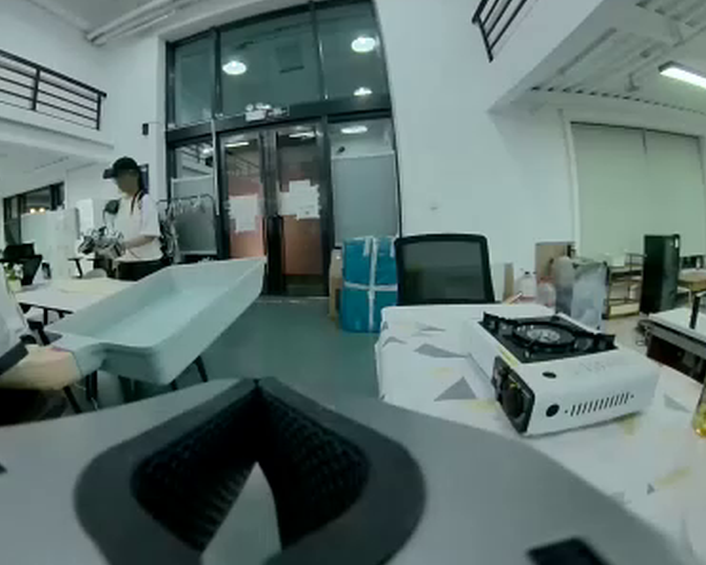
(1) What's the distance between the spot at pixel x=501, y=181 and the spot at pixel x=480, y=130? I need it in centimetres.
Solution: 69.0 centimetres
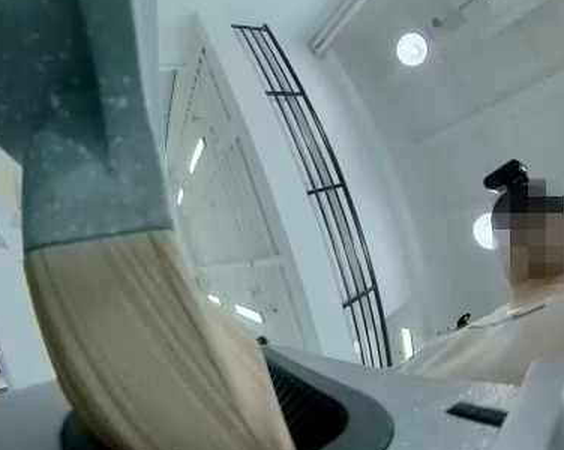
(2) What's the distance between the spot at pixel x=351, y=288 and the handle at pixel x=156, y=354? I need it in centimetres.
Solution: 320.8 centimetres
